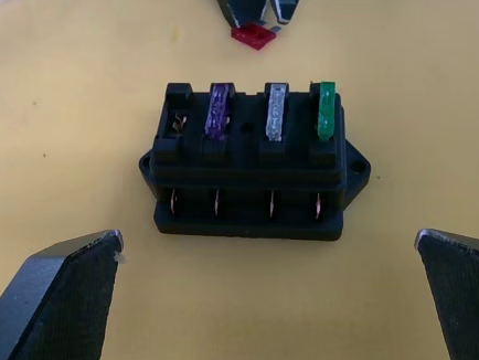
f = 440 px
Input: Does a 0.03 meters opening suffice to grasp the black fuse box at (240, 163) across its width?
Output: no
